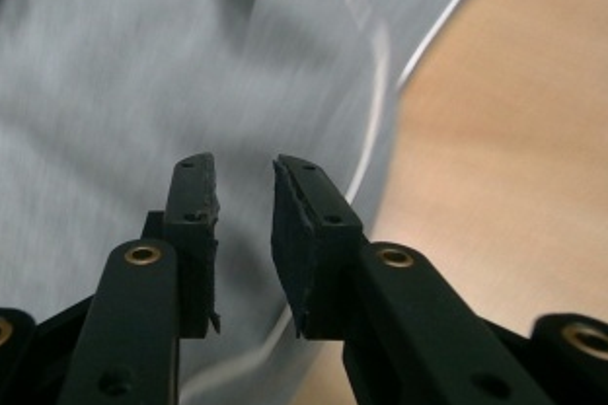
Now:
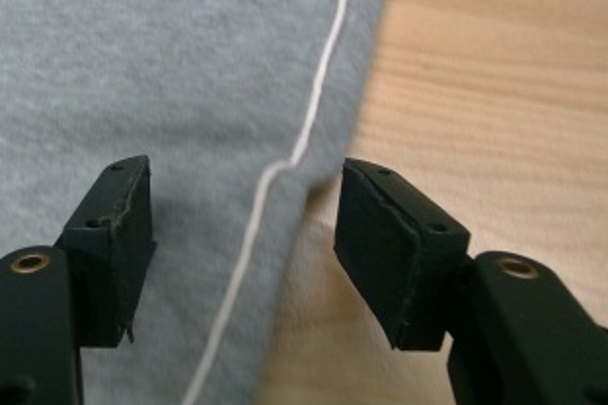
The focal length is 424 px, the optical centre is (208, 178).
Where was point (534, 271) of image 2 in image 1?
on the gripper
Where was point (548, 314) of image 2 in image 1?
on the gripper
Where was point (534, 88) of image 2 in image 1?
out of view
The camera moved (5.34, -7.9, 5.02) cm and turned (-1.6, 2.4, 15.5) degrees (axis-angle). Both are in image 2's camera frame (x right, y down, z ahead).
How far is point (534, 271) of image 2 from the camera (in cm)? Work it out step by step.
Same point in image 1: it moves with the camera, so can't triangulate
Depth by eye ≈ 6.5 cm
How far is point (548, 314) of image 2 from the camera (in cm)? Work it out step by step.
Same point in image 1: it moves with the camera, so can't triangulate
Depth by eye ≈ 5.6 cm
